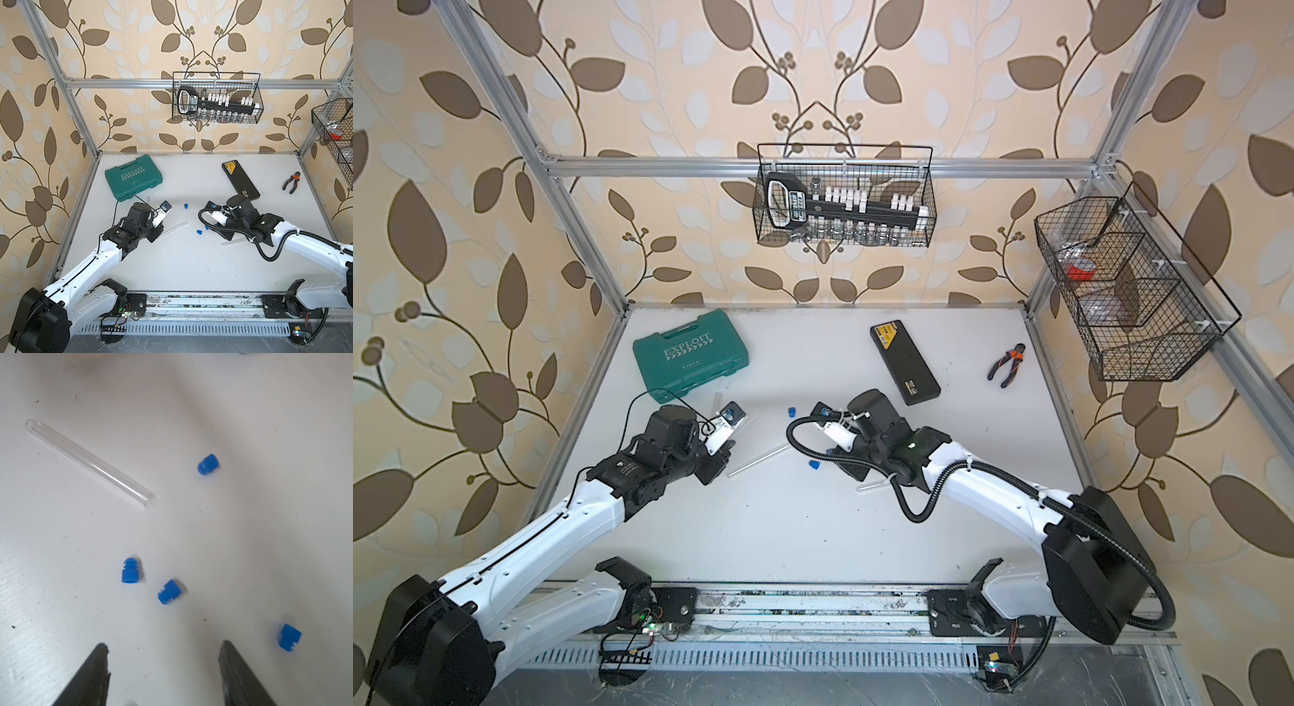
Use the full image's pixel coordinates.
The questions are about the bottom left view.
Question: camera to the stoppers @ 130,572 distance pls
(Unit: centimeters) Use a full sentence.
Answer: The z-distance from the camera to the stoppers @ 130,572 is 20.5 centimetres.

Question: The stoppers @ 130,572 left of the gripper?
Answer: yes

